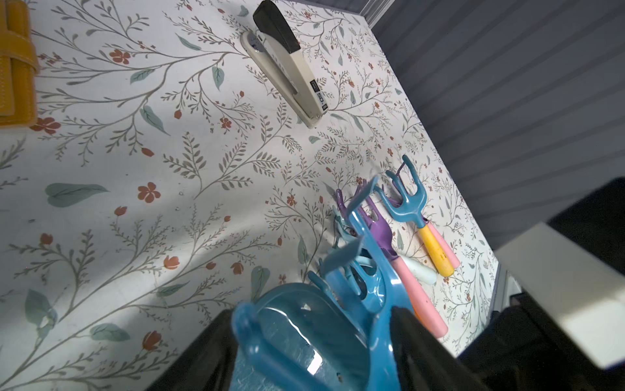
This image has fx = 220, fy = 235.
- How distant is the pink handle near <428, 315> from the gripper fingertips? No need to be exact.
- 27 centimetres
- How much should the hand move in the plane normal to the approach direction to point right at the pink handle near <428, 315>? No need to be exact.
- 16 centimetres right, 18 centimetres down
